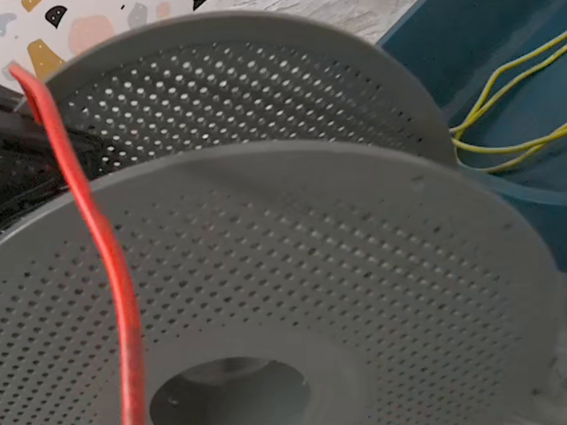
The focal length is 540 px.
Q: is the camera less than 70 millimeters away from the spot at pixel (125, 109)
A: No.
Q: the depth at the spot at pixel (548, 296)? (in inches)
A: 6.5 inches.
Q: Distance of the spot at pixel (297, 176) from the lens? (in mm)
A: I'd say 120 millimeters.
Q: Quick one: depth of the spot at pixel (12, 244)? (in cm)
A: Around 10.9 centimeters.
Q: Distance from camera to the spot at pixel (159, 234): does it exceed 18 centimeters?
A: No.
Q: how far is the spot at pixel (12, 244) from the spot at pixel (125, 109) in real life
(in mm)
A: About 68 millimeters apart.
